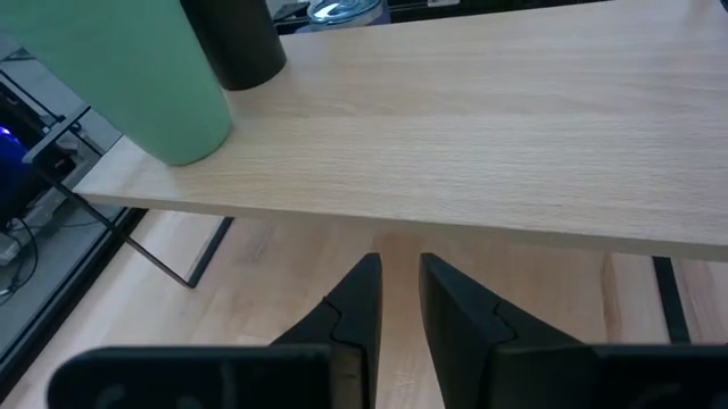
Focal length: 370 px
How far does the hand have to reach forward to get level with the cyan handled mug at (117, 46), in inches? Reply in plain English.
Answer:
Depth-wise, along the approach, the cyan handled mug at (117, 46) lies in front of the fingers by 3.8 in.
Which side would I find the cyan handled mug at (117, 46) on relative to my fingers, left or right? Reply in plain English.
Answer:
Aligning the TCP with the cyan handled mug at (117, 46) requires a shift to the left.
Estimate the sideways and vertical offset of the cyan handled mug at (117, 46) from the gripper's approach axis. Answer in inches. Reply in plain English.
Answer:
To center the cyan handled mug at (117, 46) on the tool axis, the gripper moves 5.2 in left and 2.7 in up.
